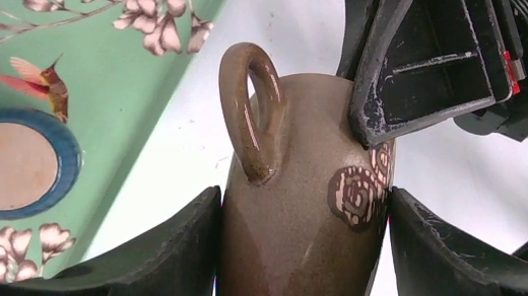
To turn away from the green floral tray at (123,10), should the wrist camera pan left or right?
right
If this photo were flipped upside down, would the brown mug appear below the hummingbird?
no
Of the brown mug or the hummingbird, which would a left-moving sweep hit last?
the hummingbird
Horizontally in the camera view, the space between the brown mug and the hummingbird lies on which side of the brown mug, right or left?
left
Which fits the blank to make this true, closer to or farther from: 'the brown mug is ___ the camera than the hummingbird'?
closer to
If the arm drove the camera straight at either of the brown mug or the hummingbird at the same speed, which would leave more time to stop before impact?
the hummingbird
